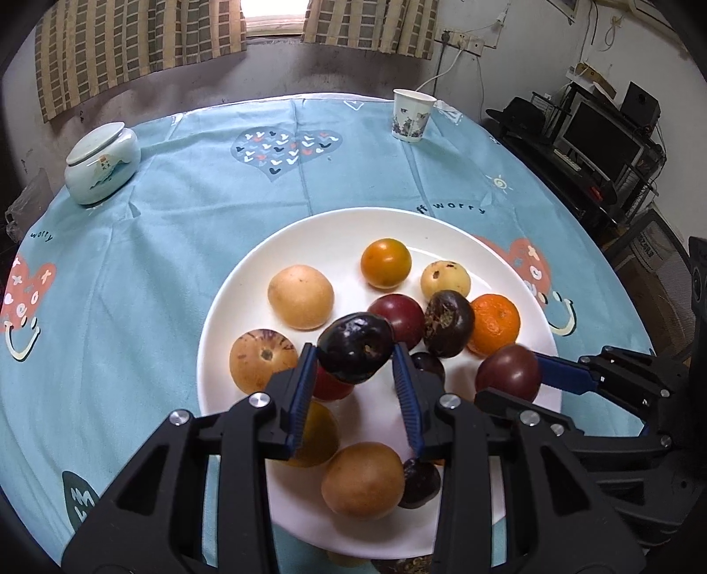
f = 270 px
What's the range from the camera to the dark purple passion fruit seen at (356, 347) (cm)? Leave out the unit.
10.9
Jaw opening for the dark purple passion fruit seen at (356, 347) (cm)? Leave out the unit.
3.4
Tell me how far into the scene the white plate seen at (336, 230) sits, measured from the camera. Report lengths in cm. Leave out the unit.
21.9
